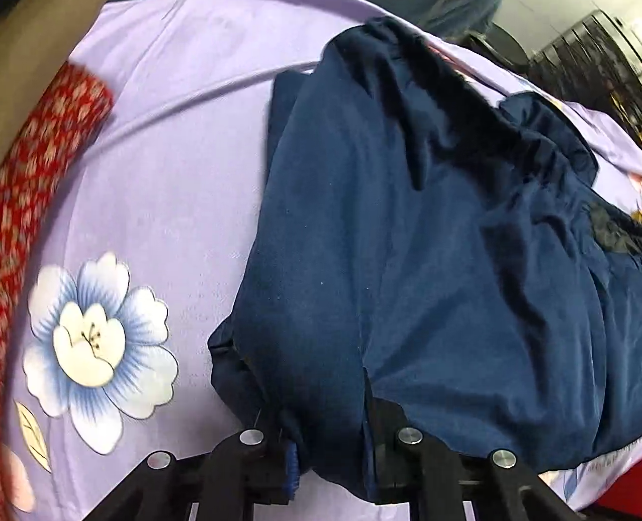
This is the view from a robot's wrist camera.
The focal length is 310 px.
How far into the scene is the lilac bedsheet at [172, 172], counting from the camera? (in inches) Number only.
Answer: 8.7
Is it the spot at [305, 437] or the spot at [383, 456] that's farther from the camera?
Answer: spot at [305, 437]
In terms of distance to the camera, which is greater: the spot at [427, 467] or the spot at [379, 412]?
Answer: spot at [379, 412]
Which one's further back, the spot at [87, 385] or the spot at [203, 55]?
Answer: spot at [203, 55]
